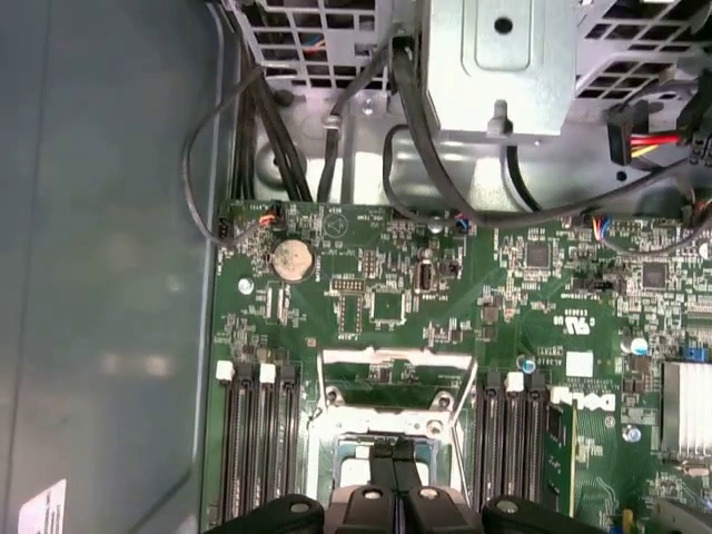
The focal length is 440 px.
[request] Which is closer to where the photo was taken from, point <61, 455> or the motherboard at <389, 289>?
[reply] Point <61, 455>.
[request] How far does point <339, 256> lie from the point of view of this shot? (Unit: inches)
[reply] 8.8 in.
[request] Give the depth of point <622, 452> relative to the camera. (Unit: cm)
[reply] 21.5 cm.
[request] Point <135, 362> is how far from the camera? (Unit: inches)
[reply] 6.2 in.
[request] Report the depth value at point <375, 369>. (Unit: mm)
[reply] 220 mm.
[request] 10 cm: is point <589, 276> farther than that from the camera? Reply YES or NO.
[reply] YES.
